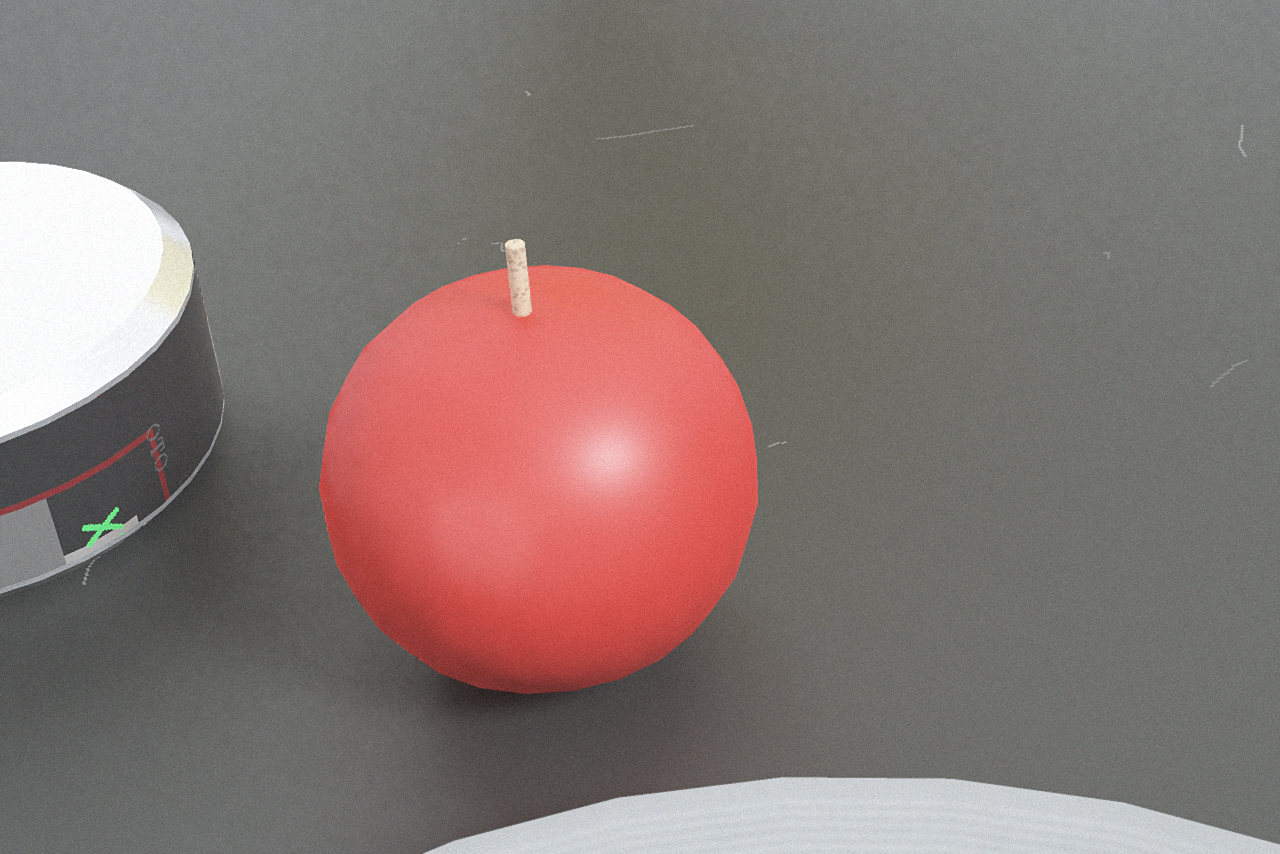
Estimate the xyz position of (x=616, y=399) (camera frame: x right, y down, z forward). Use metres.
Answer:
(-0.003, -0.003, 0.234)

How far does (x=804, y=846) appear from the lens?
0.216 meters

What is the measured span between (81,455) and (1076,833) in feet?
0.502

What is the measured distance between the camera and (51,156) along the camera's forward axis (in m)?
0.400

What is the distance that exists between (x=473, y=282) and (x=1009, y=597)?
0.300 feet

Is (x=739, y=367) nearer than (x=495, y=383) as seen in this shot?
No

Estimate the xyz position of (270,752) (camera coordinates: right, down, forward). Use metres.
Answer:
(-0.051, 0.045, 0.259)

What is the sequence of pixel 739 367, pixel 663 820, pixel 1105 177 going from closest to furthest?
pixel 663 820, pixel 739 367, pixel 1105 177

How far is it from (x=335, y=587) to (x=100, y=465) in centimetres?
4.0

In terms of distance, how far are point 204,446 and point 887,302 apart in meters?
0.123

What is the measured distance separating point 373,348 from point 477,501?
32 millimetres

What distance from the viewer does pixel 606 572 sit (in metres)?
0.233

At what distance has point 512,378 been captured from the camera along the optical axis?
0.234 meters

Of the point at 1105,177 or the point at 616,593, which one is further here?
the point at 1105,177

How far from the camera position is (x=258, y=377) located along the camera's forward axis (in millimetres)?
331

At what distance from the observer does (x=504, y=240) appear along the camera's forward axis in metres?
0.363

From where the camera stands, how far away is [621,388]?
0.235 meters

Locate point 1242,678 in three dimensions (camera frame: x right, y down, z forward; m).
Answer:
(0.083, 0.035, 0.260)

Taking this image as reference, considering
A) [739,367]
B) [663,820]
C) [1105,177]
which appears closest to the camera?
[663,820]

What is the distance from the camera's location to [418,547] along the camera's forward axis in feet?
0.768

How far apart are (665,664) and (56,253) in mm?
119

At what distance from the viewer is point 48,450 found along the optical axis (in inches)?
10.77
